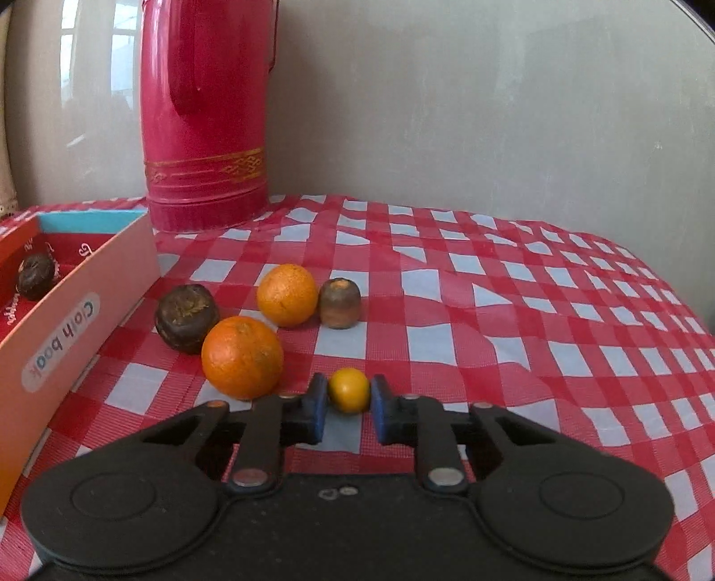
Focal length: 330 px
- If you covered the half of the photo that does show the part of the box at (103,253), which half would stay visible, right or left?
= right
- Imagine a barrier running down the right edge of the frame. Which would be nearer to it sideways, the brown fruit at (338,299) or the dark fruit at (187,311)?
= the brown fruit
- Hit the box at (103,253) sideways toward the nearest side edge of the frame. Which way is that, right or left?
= left
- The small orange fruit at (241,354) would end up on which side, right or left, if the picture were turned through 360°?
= left
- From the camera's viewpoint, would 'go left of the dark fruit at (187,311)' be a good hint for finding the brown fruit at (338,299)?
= no
